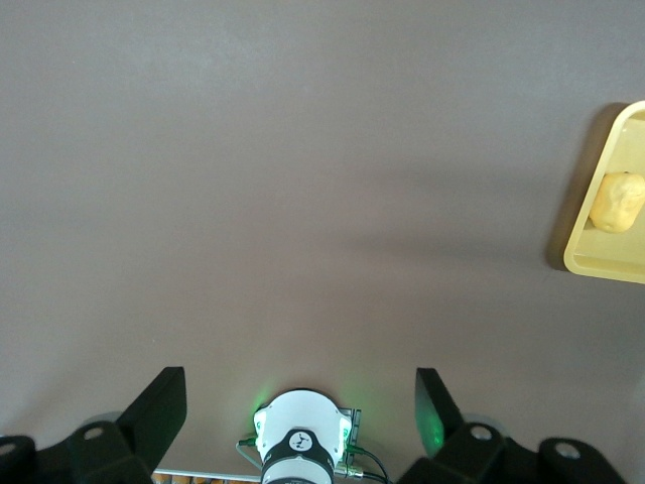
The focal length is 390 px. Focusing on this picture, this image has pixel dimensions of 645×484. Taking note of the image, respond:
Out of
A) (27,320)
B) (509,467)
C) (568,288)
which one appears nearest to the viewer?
(509,467)

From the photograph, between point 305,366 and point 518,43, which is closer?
point 518,43

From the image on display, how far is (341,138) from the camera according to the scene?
579 mm

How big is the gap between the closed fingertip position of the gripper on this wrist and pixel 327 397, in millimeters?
615

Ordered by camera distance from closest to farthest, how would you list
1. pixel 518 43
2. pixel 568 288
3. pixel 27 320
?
pixel 518 43 → pixel 568 288 → pixel 27 320

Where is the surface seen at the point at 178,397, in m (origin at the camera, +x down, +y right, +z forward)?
(0.057, -0.056, 0.147)

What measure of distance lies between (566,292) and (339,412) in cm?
45.1

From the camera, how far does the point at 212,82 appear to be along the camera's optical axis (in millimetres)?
561

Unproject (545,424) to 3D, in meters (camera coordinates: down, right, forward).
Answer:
(0.338, 0.419, 0.736)

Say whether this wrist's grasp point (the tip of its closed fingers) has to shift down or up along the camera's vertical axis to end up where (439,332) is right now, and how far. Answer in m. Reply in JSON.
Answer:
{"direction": "down", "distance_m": 0.087}

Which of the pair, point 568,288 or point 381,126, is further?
point 568,288

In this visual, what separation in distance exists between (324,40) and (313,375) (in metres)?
0.555

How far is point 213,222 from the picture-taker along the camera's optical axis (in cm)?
63.0

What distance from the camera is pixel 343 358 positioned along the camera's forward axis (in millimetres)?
706

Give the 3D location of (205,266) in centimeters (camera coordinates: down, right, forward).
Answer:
(3.4, -20.3, 65.7)

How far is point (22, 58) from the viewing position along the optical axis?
22.06 inches

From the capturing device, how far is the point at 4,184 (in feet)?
2.047

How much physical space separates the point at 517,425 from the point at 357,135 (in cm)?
61.8

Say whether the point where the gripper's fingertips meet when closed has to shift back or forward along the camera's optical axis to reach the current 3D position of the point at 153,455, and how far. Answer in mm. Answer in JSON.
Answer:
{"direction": "back", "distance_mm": 39}

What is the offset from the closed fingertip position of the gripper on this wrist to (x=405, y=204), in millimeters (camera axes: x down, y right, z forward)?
(-128, 135, 443)

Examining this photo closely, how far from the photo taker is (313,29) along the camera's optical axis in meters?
0.533

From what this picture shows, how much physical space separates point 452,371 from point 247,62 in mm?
614

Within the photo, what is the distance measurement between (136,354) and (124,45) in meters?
0.521

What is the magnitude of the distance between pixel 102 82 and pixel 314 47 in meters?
0.315

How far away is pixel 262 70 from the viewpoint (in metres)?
0.553

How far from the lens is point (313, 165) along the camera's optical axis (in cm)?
59.4

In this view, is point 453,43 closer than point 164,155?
Yes
